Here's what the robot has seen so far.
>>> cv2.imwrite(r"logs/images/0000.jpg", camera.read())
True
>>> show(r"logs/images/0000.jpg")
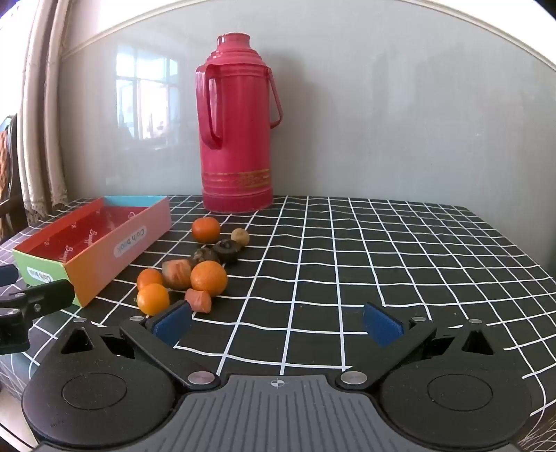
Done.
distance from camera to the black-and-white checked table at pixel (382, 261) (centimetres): 32.6
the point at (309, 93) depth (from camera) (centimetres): 51.9
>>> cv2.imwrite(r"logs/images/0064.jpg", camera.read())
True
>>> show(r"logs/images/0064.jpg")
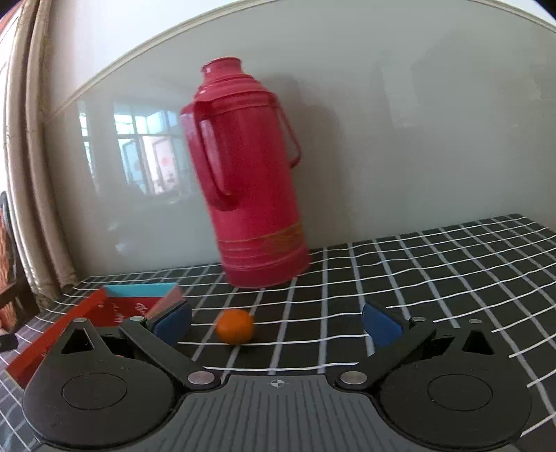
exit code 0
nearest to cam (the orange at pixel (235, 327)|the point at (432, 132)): orange at pixel (235, 327)
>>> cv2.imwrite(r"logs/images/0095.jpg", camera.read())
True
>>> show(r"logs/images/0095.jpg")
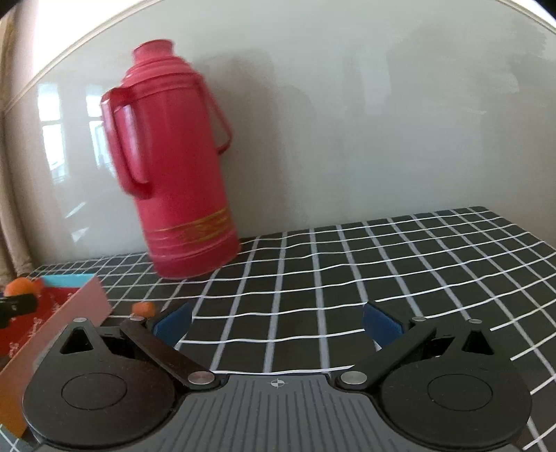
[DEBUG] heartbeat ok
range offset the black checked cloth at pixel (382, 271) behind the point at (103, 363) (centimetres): 23.8
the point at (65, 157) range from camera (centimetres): 45.9
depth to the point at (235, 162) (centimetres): 44.4
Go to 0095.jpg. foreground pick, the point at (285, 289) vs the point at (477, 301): point at (477, 301)
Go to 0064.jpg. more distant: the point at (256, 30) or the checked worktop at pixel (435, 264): point at (256, 30)
